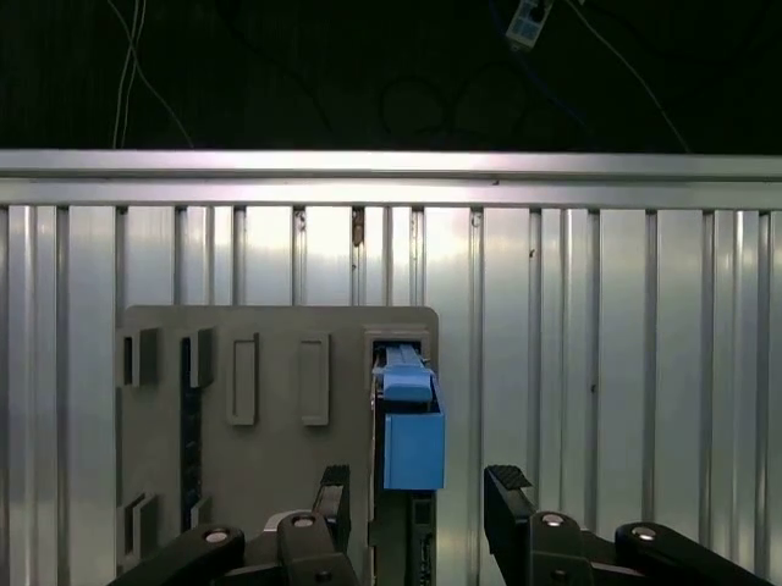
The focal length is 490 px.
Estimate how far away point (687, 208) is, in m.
0.328
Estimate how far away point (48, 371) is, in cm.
32.5
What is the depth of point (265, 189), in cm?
32.7
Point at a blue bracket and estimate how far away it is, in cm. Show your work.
Pixel: (413, 451)
Endpoints: (385, 420), (444, 415)
Span in the image = sqrt((444 - 385)^2 + (420 - 415)^2) = 59 px
Real span: about 2.0 cm
Depth = focal length * real span / span in the image = 490 * 2.0 / 59 = 16.6 cm
